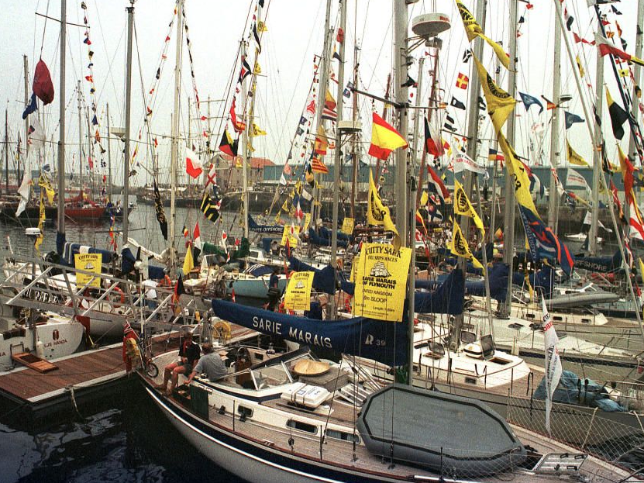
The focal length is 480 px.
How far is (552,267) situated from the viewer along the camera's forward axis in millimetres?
17761

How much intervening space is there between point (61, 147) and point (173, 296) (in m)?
7.86

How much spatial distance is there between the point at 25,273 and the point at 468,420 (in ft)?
75.0

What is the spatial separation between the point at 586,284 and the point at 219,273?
64.6 feet

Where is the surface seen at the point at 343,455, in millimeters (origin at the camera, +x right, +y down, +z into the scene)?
(406, 3973, 8896)

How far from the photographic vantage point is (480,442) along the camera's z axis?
26.4 feet

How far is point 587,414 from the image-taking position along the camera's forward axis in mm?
11006

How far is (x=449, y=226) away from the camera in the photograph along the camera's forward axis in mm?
42856

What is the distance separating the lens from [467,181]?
16069 mm

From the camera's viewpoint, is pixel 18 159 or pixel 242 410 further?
pixel 18 159

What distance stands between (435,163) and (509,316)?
60.0 feet

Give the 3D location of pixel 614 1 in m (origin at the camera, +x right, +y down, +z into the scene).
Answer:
(6.93, -5.68, 11.15)

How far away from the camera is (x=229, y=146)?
20.0 meters

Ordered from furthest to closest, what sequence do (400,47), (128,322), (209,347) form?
(128,322) > (209,347) > (400,47)

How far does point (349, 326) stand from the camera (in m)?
9.70

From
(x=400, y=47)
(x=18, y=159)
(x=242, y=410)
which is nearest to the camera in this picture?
(x=400, y=47)

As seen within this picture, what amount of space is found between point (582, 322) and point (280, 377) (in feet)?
45.6

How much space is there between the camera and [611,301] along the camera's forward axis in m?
21.7

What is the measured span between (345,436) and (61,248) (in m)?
15.4

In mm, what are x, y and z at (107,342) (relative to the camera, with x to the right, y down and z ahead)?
(-8603, 4042, 19456)

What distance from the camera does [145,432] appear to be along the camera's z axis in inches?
526

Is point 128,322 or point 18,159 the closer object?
point 128,322
